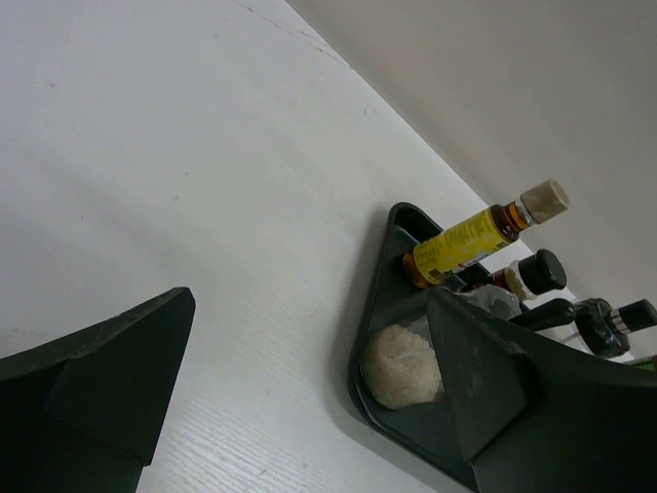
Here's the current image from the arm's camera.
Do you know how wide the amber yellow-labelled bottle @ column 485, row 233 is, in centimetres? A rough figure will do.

About 4 cm

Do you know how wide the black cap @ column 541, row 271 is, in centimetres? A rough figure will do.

About 4 cm

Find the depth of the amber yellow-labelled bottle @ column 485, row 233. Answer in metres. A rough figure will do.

About 0.34 m

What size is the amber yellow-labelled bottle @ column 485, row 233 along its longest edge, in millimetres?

About 151 mm

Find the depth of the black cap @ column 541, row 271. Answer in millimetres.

About 357 mm

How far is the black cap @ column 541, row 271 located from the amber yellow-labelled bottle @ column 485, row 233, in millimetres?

About 70 mm

